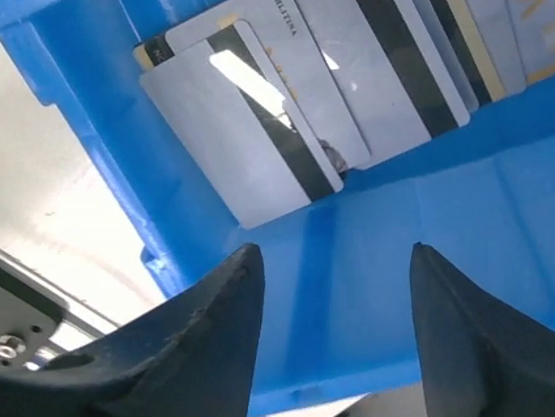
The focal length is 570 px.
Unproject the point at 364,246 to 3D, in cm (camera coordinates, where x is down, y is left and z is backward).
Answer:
(1.5, -3.7, -23.4)

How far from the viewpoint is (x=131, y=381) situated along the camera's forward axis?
64 millimetres

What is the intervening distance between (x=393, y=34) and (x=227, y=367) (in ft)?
0.55

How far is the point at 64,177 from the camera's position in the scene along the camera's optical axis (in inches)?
11.74

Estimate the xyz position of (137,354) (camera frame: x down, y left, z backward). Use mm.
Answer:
(20, 19, -79)

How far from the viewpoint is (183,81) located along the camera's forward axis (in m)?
0.24

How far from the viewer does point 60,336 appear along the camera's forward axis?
1.173ft

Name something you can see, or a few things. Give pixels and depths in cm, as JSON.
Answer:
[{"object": "credit cards", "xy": [380, 34], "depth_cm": 22.3}]

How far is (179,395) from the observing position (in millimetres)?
72

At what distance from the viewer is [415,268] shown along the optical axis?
0.434 feet

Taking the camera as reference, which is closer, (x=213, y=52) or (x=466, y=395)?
(x=466, y=395)

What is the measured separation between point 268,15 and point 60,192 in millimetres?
151

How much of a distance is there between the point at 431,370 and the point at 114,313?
0.27m

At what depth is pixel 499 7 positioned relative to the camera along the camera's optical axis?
21.4 centimetres

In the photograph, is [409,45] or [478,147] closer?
[409,45]

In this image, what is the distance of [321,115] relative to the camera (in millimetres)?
243

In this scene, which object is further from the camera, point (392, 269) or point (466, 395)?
point (392, 269)

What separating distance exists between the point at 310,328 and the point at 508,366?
144mm
